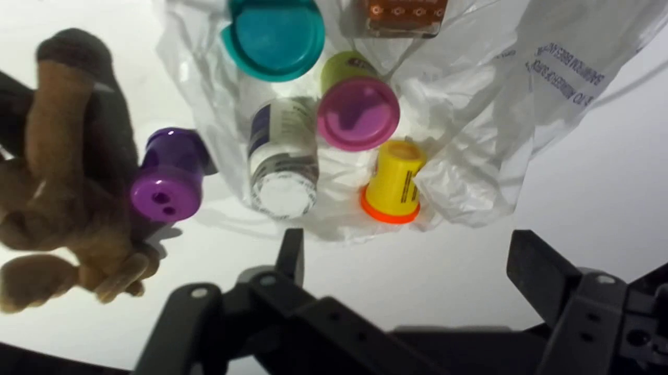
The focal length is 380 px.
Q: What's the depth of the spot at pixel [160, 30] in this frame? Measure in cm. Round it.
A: About 23 centimeters
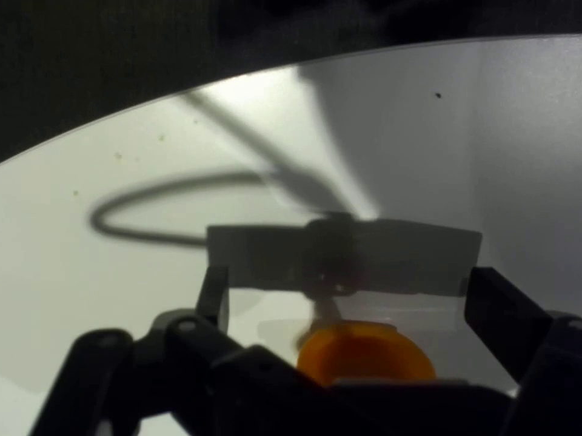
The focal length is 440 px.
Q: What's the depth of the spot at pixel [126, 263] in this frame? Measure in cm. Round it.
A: About 18 centimeters
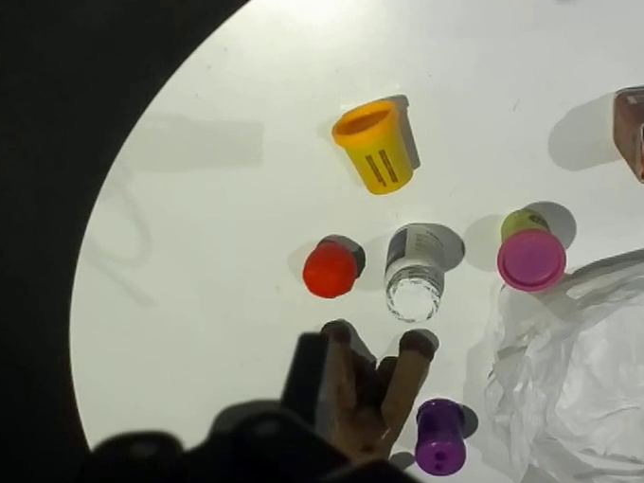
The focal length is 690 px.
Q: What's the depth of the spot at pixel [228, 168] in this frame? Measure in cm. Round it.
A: About 58 centimeters
